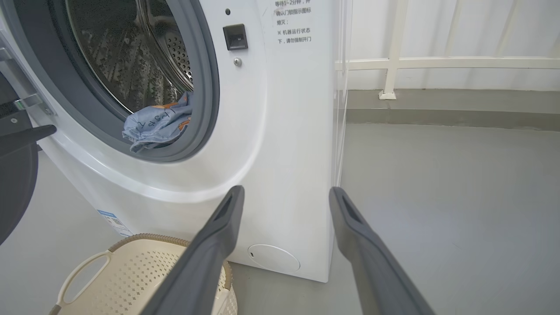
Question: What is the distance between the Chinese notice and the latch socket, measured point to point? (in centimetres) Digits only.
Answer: 6.7

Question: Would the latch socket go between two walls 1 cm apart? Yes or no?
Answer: No

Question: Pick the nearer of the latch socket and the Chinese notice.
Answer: Chinese notice

